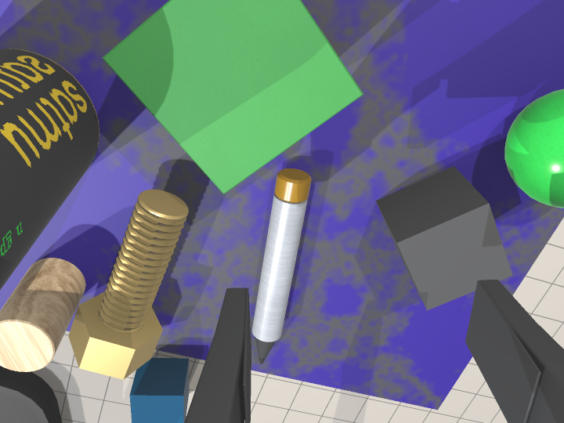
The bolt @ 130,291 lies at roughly 8 inches from the camera.
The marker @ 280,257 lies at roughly 8 inches from the camera.
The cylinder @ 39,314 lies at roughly 7 inches from the camera.
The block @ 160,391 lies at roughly 9 inches from the camera.
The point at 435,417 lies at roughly 11 inches from the camera.
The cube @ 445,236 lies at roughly 7 inches from the camera.
